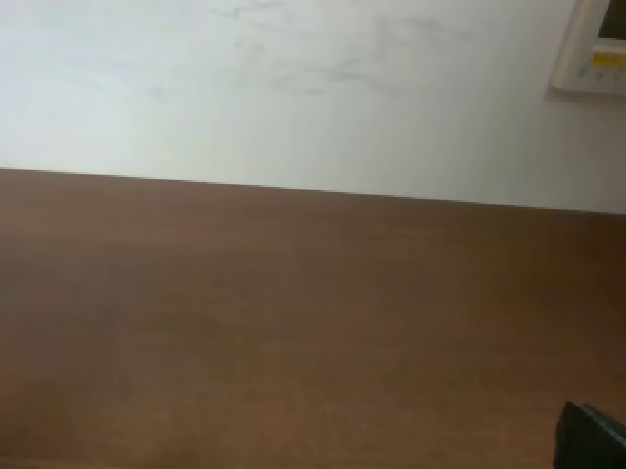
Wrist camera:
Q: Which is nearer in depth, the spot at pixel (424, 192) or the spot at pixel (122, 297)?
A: The spot at pixel (122, 297).
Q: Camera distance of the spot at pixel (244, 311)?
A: Depth: 41.3 cm.
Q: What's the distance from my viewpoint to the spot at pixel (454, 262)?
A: Approximately 53.3 cm.
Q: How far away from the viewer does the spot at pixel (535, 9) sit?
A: Roughly 57.3 cm from the viewpoint.
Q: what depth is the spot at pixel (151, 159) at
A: 59.9 cm, roughly.
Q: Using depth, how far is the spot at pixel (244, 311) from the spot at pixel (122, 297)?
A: Roughly 9.4 cm.
